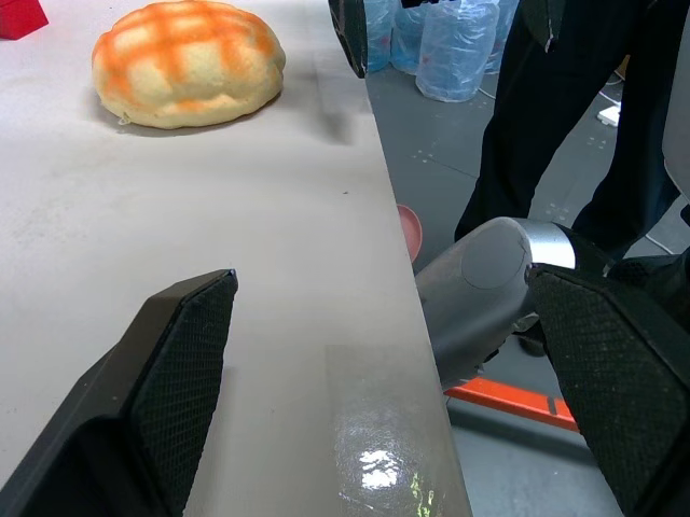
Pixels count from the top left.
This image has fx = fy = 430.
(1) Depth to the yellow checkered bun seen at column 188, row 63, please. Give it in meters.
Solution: The camera is 0.186 m from the yellow checkered bun seen at column 188, row 63.
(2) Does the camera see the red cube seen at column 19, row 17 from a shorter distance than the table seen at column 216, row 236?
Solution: no
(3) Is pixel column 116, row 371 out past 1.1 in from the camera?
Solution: yes
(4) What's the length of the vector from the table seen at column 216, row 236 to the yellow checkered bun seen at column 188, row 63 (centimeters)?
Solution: Best guess: 8.7 cm.
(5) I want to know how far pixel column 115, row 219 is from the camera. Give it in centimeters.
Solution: 16.0 cm, roughly.
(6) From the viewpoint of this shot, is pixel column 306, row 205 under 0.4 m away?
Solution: yes
